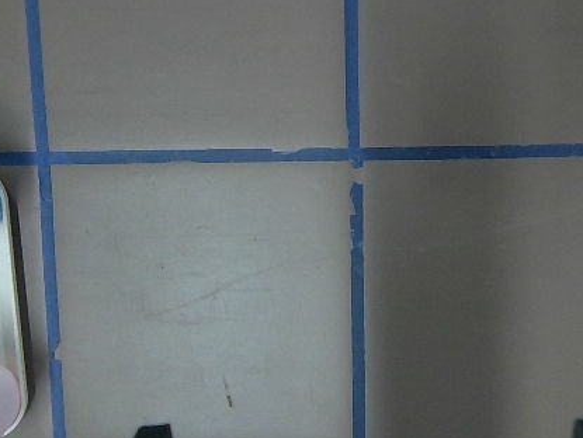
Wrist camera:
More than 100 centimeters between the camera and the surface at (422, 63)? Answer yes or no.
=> No
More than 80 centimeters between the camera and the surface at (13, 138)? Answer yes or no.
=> No
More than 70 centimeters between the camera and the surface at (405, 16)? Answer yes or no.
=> No
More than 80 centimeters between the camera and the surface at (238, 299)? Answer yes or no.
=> No
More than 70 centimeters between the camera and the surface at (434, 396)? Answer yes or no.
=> No
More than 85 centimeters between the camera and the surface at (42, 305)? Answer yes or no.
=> No
